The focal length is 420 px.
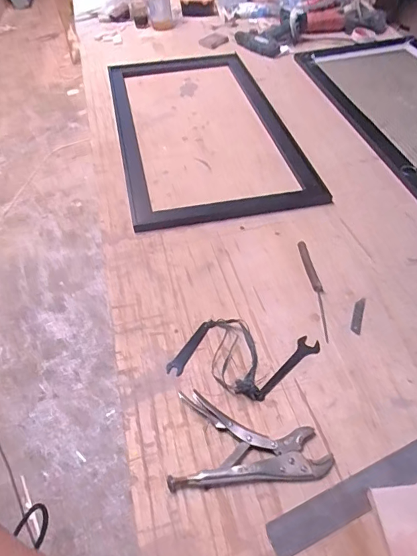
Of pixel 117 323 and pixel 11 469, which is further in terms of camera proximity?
pixel 11 469

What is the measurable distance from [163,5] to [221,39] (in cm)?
30.2

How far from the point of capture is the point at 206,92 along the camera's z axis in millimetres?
1251

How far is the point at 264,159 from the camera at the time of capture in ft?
3.36

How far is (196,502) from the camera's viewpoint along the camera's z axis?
1.817 feet

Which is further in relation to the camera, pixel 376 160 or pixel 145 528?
pixel 376 160

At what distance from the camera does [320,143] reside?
108.6cm

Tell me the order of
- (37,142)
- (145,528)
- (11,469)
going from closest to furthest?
(145,528) < (11,469) < (37,142)

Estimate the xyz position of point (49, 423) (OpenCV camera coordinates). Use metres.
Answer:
(-0.543, 0.495, 1.431)

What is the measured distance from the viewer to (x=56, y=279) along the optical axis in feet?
6.05

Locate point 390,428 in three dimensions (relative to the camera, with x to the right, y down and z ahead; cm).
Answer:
(26.8, 22.1, 61.7)

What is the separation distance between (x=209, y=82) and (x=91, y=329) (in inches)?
39.94

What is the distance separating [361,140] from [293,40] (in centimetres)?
54.2

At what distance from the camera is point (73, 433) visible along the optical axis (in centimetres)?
141.1

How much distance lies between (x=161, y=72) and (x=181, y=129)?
31.8 centimetres

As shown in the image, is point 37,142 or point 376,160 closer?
point 376,160

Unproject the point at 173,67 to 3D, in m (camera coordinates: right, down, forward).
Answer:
(-0.109, -0.661, 1.320)

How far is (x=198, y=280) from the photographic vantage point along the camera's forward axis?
81.4cm

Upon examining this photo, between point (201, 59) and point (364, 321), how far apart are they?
1.01m

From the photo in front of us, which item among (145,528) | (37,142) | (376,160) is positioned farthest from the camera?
(37,142)

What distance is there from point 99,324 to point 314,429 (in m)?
1.25

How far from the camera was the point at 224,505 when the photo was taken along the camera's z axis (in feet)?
1.81

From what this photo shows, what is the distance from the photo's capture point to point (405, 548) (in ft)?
1.67
